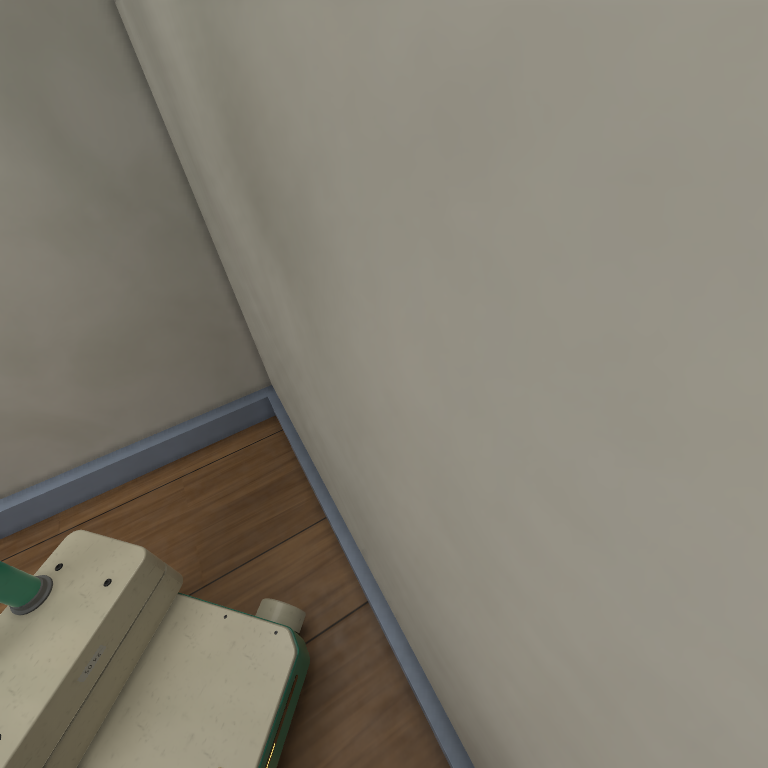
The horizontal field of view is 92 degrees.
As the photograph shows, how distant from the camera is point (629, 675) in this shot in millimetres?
144

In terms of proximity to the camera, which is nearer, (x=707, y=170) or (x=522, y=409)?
(x=707, y=170)

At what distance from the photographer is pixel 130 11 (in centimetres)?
64.4

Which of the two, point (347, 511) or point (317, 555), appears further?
point (317, 555)

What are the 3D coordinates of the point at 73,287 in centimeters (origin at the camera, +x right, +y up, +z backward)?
(-91.2, 28.3, -108.0)

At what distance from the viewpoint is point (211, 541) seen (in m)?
1.309

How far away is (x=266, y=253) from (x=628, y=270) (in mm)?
444

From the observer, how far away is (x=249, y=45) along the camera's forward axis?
222 millimetres

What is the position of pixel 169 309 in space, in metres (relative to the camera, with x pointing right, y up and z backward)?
(-0.730, 0.254, -1.252)

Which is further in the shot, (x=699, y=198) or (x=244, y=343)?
(x=244, y=343)

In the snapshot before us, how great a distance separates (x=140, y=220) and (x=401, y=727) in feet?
5.075

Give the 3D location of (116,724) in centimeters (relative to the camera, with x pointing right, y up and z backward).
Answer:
(-58.8, -74.9, -80.9)

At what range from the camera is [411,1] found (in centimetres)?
10.3

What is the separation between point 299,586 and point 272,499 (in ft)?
1.127

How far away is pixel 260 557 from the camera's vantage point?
125.7 centimetres

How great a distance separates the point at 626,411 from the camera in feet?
0.316

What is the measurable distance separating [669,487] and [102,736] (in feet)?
4.022

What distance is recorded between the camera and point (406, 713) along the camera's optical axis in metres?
0.951

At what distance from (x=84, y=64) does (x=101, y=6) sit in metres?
0.122

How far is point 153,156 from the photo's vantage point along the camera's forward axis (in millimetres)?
999

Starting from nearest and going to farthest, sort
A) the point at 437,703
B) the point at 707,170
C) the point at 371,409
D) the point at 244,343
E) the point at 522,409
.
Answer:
1. the point at 707,170
2. the point at 522,409
3. the point at 371,409
4. the point at 437,703
5. the point at 244,343

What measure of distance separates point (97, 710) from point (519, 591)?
1083 mm

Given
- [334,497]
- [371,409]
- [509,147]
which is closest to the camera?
[509,147]
